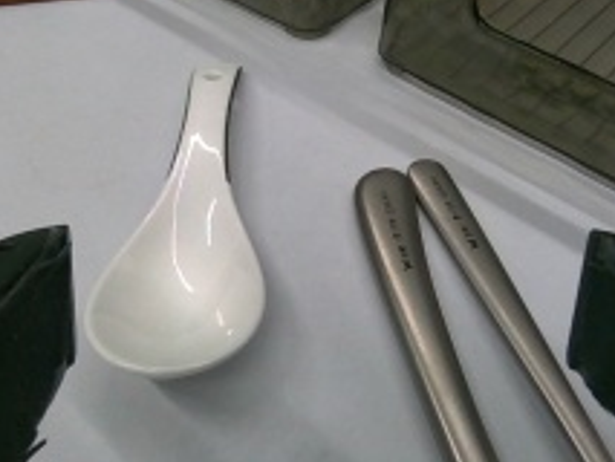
Of the spot at x=295, y=371 and the spot at x=38, y=88, the one farther from the camera is the spot at x=38, y=88.
Of the spot at x=587, y=226 and the white spoon at x=180, y=261, the one farther from the camera is the spot at x=587, y=226.
Along the camera's viewing axis, the spot at x=454, y=408 is 6 in out.
